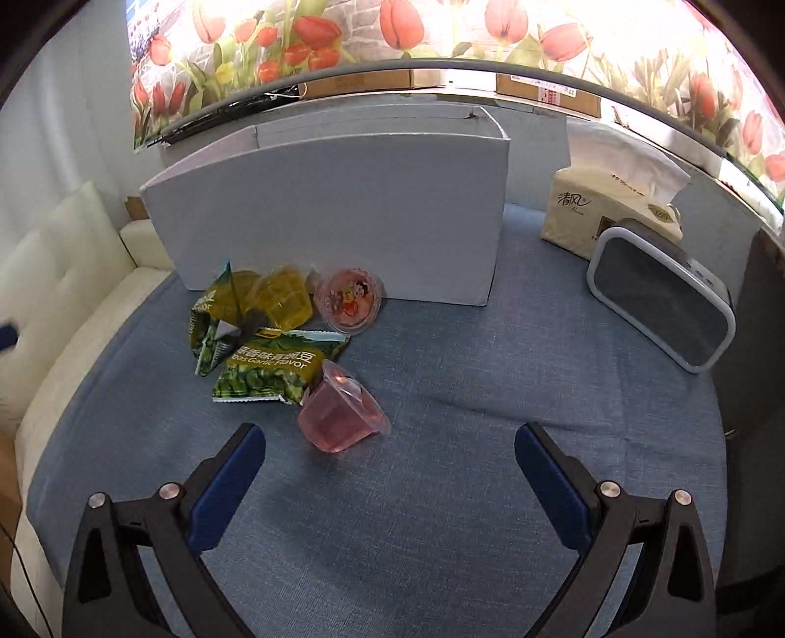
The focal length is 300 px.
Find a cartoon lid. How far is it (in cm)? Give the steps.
Pixel: (350, 303)
Endpoints: (340, 331), (355, 268)
Size in the image = sqrt((355 - 340)^2 + (331 - 268)^2) = 65 px
Real size: about 4.2 cm
Depth = focal length * real size / size in the image = 300 * 4.2 / 65 = 19.4 cm
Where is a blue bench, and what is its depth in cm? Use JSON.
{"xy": [491, 442], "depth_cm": 14.6}
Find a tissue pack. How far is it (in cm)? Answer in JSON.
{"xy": [609, 216], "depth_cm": 19.7}
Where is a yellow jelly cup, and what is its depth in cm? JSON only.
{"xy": [285, 302], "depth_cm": 19.9}
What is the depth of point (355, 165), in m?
0.15
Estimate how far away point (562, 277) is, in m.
0.23
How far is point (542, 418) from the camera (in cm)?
15.1
